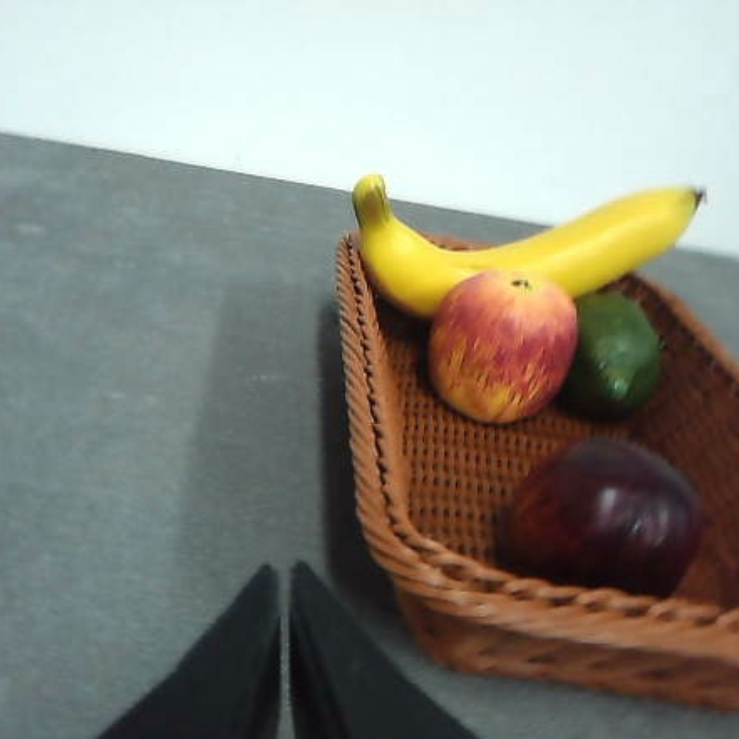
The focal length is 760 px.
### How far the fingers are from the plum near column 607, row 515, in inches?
Close to 6.6 in.

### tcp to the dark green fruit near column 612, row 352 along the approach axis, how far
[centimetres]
Close to 25.8 cm.

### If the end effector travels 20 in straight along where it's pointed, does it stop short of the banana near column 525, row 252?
No

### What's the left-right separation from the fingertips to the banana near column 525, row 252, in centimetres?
Probably 13.0 cm right.

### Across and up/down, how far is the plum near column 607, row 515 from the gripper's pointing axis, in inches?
The sideways and vertical offset from the gripper's axis to the plum near column 607, row 515 is 4.2 in right and 2.1 in down.

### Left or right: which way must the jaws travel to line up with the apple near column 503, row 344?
Going by the photo, right.

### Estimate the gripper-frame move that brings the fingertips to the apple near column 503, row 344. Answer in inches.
Move the gripper 3.9 in right, 1.0 in down and 9.2 in forward.

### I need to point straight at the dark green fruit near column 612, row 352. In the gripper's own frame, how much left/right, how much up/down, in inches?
Move 6.3 in right and 1.5 in down.

